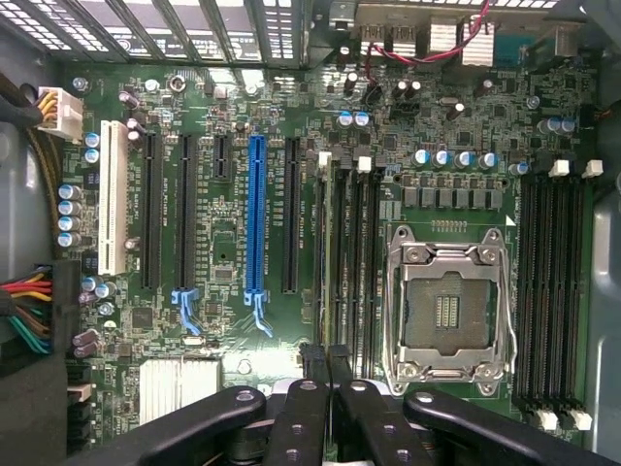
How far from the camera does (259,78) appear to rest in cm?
22.9

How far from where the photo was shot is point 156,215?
0.739 feet

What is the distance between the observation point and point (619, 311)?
8.77 inches

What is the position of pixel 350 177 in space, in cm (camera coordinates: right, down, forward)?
(2.4, -3.6, 22.9)

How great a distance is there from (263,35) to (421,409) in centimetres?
18.0

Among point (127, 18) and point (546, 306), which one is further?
point (546, 306)

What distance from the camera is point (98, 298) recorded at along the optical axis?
0.223 metres

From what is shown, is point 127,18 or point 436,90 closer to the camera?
point 127,18

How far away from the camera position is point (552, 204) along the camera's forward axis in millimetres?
234

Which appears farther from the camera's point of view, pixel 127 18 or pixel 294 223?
pixel 294 223

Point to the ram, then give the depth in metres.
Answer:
(324, 251), 0.231 metres

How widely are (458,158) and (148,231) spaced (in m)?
0.189

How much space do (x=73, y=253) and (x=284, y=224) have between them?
128mm

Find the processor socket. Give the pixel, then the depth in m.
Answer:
(448, 310), 0.233 m

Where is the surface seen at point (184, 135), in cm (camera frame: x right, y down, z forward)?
(-7.2, -5.9, 22.0)

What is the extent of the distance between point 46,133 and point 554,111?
0.301m

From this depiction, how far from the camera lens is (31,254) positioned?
0.210 meters

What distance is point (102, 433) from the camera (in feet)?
0.752

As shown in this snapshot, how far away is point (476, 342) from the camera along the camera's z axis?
0.766 ft
